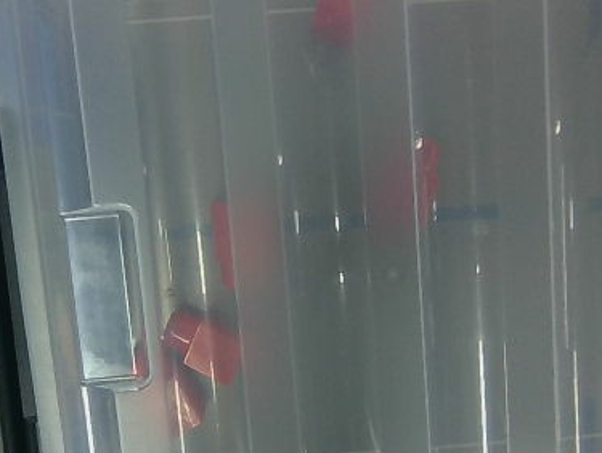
Tell me how far into the scene the point at x=328, y=5 sits, measured from the camera. Report lengths in centimeters.
=> 33.0 centimetres
Let me know the depth of the point at x=26, y=225. Report lengths in centimeters.
=> 32.5 centimetres
How far is the point at x=26, y=225 away from the point at x=20, y=275? Report lengths in centimeters.
=> 2.2 centimetres
camera to the point at x=8, y=402 distance pls
Report lengths in centimeters.
=> 32.2 centimetres
Estimate the distance between the camera and the point at x=10, y=180. Report lengths in centimeters.
=> 32.2 centimetres
What's the depth of the point at x=20, y=275 in this frame? Report lengths in centimeters.
=> 32.4 centimetres
